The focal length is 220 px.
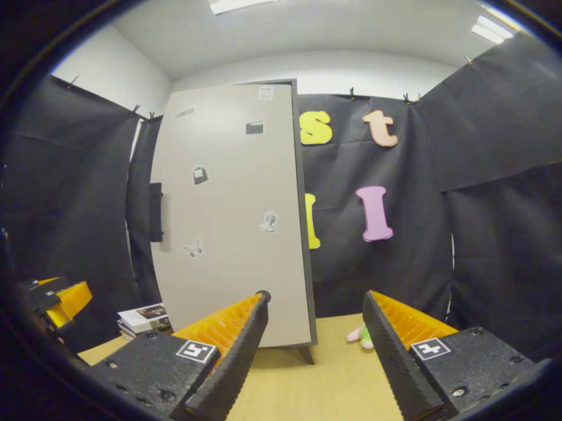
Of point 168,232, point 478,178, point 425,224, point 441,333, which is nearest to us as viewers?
point 441,333

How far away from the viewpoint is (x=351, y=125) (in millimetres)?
1014

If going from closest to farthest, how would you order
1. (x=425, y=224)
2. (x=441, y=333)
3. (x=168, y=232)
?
(x=441, y=333), (x=168, y=232), (x=425, y=224)

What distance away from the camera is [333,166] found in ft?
3.298

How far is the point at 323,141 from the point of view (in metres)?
0.998

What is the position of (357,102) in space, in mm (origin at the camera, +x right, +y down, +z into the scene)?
(431, -742, 1032)

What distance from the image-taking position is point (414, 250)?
844 mm

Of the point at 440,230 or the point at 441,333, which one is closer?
the point at 441,333

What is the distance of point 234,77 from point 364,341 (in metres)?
1.867

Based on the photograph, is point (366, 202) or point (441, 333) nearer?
point (441, 333)

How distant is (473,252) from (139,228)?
1632mm

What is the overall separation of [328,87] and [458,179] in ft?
3.185

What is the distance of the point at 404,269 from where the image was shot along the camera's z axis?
84.4cm

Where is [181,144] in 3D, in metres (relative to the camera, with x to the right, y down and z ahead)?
(-0.190, -0.139, 0.344)

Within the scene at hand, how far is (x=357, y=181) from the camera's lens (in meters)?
0.966

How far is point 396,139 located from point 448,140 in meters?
0.291

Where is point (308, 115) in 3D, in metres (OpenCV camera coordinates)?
(0.134, -0.585, 1.017)

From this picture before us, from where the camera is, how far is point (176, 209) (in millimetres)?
345

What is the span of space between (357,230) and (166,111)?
898 mm

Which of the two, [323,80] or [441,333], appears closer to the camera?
[441,333]

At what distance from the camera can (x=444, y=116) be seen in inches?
28.75

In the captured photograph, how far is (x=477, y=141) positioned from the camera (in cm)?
57.2

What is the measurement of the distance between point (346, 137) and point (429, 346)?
111.6cm
